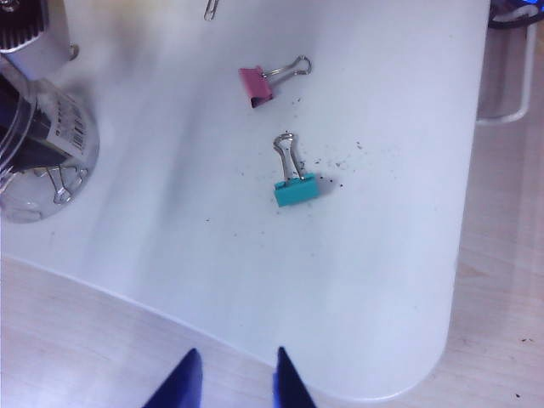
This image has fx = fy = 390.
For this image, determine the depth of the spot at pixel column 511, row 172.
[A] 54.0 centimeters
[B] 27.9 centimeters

[B]

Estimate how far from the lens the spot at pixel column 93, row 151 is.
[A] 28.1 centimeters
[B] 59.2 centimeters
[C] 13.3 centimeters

[A]

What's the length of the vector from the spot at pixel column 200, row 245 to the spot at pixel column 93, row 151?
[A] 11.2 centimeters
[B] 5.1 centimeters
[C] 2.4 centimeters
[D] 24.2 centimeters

[A]

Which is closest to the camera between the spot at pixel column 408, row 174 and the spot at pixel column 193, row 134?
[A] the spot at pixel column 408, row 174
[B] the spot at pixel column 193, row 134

[A]

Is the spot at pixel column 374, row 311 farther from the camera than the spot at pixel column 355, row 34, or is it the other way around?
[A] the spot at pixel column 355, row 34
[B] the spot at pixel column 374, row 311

[A]

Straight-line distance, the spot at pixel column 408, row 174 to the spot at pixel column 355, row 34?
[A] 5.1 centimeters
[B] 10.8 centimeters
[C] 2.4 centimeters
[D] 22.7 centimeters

[B]

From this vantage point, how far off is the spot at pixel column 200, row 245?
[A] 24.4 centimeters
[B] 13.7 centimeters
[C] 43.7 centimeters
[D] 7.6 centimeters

[A]

